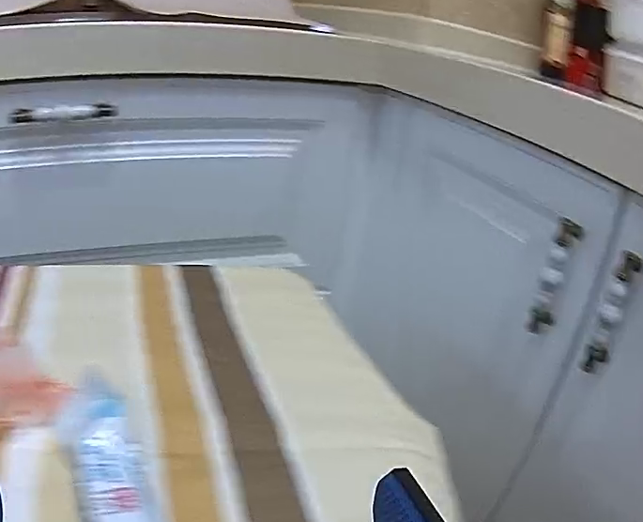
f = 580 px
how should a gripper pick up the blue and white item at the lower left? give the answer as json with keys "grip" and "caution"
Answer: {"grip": "close gently around its middle from above", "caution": "it looks like soft packaging, so don't squeeze hard, and avoid catching the cloth or the orange-pink item beside it"}
how far is the point at (158, 179) from the point at (585, 109) in real life
(in cm)
Answer: 48.7
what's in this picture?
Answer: a kitchen corner with pale grey cabinets under a light countertop, and a striped cloth-covered surface in front with a blurry light blue and white package and something orange-pink on it.
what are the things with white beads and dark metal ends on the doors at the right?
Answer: they're cabinet door handles.
Given 7 centimetres, is the point at (399, 501) nearer the camera than that?
Answer: No
how far is the point at (641, 227) from the point located at (121, 502) in real life
(in cm)
Answer: 46.7
